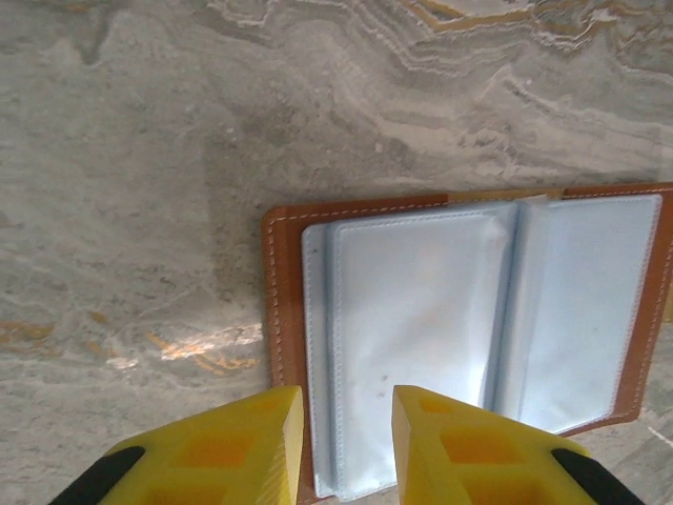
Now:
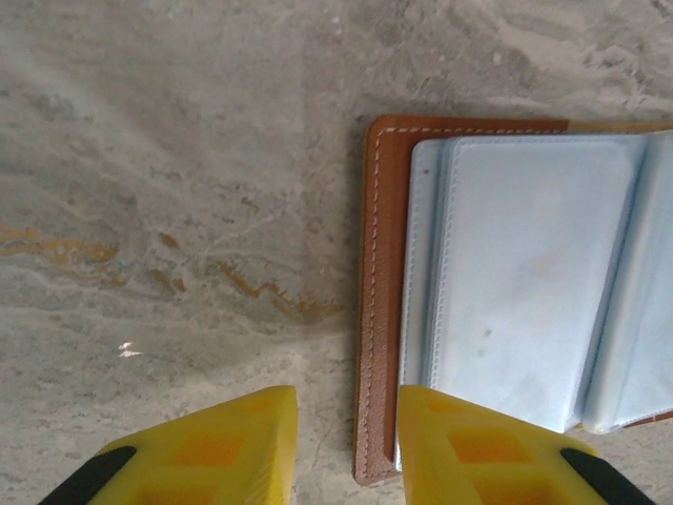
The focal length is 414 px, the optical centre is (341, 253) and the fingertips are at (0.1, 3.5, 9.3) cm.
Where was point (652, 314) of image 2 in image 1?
[539, 350]
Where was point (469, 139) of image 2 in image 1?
[348, 224]
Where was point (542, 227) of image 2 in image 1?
[425, 287]
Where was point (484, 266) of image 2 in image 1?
[374, 324]
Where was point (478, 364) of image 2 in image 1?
[380, 404]
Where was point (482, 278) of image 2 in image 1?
[373, 333]
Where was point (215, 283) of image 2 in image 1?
[142, 348]
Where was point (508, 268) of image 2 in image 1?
[397, 323]
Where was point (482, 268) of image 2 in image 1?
[372, 325]
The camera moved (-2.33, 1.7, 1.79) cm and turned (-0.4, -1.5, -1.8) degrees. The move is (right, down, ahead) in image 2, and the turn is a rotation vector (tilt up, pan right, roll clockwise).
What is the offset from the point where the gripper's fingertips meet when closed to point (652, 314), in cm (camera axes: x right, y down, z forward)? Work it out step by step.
Same point in image 1: (539, 350)
Lens distortion: small
With the camera's turn undone = (539, 350) rotated by (0.4, 1.5, 1.8) degrees = (549, 355)
Shift in x = 549 - 652 = -103 px
Pixels from centre = 549 - 341 = 208 px
Depth = (focal length * move right - pixels from centre * move ahead) / shift = (414 * (-2.33) - 208 * 1.79) / (-103) = (-964.62 - 372.32) / (-103) = -1336.94 / (-103) = 13.0 cm
Right of the camera: about 9.9 cm
Down from the camera: about 2.0 cm
Offset = (right, down, depth) - fingertips = (9.9, 2.0, 13.0) - (0.1, 3.5, 9.3) = (9.8, -1.5, 3.7) cm
Would closing now pinch that exact spot? no
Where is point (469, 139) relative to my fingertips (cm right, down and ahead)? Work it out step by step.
Same point in image 1: (348, 224)
Lens distortion: small
With the camera's turn undone = (348, 224) rotated by (0.4, 1.5, 1.8) degrees = (360, 221)
Shift in x = 360 - 469 = -109 px
Pixels from centre = 360 - 341 = 19 px
Depth = (focal length * move right - pixels from centre * move ahead) / shift = (414 * (-2.33) - 19 * 1.79) / (-109) = (-964.62 - 34.01) / (-109) = -998.63 / (-109) = 9.2 cm
Right of the camera = (x - centre x) * depth / focal length = (469 - 341) * 9.2 / 414 = 2.8 cm
Down from the camera = (y - centre y) * depth / focal length = (139 - 253) * 9.2 / 414 = -2.5 cm
Offset = (right, down, depth) - fingertips = (2.8, -2.5, 9.2) - (0.1, 3.5, 9.3) = (2.7, -6.0, -0.1) cm
Would closing now pinch that exact spot? no
